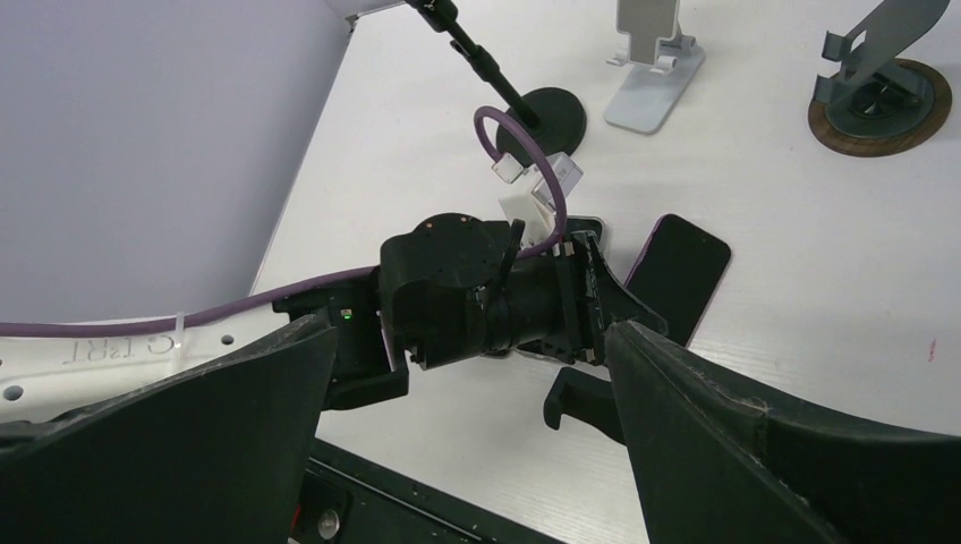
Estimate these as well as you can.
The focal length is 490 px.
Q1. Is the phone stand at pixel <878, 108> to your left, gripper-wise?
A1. No

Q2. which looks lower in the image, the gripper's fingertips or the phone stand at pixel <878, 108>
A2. The gripper's fingertips.

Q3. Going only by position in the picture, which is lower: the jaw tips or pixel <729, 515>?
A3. Pixel <729, 515>.

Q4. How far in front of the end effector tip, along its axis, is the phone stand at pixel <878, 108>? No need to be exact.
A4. About 11 inches.

